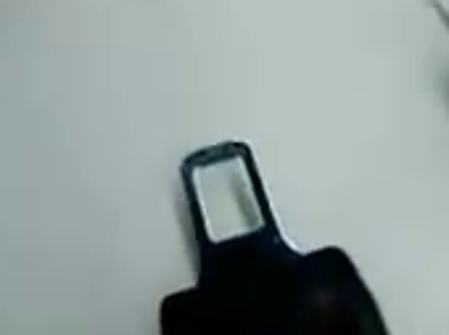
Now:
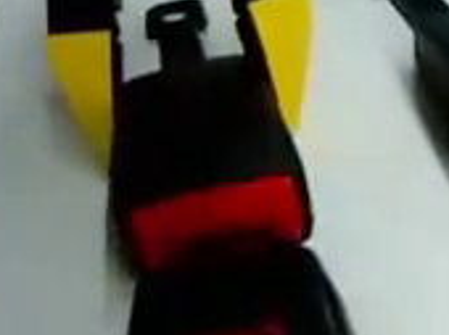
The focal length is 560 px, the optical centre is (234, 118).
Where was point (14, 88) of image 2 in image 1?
out of view
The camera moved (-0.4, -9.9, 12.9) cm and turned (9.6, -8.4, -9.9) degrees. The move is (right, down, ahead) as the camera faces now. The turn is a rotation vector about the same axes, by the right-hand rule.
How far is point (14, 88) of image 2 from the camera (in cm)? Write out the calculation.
In image 1: out of view, so can't triangulate
Depth ≈ 23.4 cm
